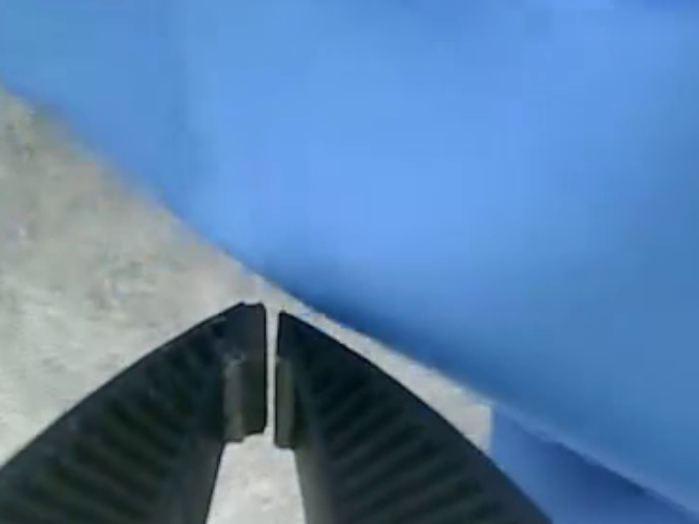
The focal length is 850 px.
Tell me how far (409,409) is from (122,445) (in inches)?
1.39

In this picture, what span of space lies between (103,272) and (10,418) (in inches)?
1.96

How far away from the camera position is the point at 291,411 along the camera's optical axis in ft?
0.393

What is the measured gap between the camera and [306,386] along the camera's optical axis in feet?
0.383

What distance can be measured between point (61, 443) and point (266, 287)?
0.290 feet

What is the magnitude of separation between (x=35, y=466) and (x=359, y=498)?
3.6 cm

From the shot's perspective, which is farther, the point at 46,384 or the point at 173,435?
the point at 46,384

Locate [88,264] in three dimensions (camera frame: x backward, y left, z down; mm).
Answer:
(-182, 56, 1)

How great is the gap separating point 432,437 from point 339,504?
0.015 metres

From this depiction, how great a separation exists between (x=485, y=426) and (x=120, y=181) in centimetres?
10.1

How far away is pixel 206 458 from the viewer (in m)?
0.110

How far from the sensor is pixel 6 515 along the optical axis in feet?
0.289

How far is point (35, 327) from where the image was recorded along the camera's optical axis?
19.1 cm

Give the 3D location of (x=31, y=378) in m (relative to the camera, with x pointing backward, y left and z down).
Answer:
(-0.198, 0.073, 0.027)

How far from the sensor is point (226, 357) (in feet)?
0.392

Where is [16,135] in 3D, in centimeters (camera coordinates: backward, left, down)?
(-16.6, 6.5, -2.5)

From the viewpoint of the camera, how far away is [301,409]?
4.55 inches

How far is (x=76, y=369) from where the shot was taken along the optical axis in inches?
7.75

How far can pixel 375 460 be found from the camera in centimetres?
10.2
